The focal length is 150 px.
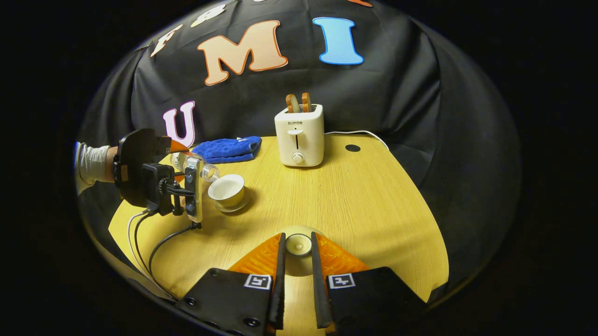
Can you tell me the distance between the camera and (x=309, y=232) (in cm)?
14.5

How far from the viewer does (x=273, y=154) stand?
1.737 ft

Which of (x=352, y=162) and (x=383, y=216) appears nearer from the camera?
(x=383, y=216)

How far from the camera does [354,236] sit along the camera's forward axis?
235mm

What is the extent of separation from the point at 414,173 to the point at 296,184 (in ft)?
1.898

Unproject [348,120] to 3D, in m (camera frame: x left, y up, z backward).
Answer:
(-0.192, 0.234, -0.543)

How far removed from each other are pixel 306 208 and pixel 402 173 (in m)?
0.302

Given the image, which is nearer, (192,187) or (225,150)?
(192,187)

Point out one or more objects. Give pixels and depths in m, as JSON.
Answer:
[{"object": "round wooden counter", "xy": [355, 195], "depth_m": 0.321}, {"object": "blue cloth", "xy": [228, 149], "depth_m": 0.537}, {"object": "toaster", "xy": [299, 139], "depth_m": 0.373}, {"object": "teacup lid", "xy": [298, 243], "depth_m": 0.128}]

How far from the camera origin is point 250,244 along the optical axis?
0.238 m

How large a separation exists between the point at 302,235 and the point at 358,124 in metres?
0.551

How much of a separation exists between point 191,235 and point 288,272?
0.278 meters

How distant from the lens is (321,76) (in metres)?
0.452

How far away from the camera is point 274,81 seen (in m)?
0.491

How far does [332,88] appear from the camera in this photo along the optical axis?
473mm

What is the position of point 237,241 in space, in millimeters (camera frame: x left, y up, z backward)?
(121, -151, -244)

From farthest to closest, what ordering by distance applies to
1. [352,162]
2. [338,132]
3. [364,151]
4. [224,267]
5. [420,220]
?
[338,132]
[364,151]
[352,162]
[420,220]
[224,267]

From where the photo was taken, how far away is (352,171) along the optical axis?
0.399 meters
